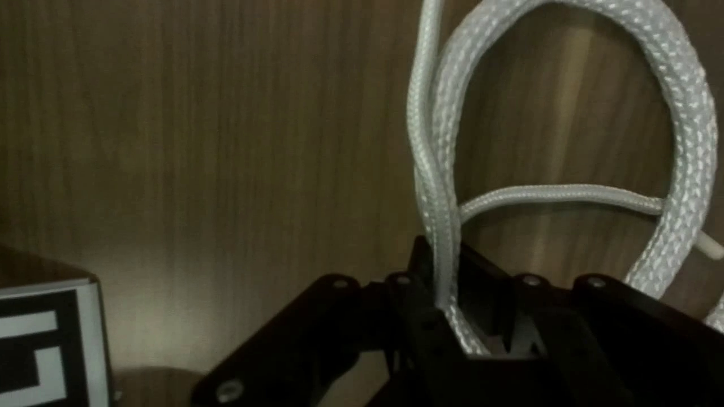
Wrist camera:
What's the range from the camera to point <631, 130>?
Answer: 0.17 meters
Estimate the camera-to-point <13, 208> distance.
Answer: 0.18 meters
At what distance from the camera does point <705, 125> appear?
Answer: 0.16 meters
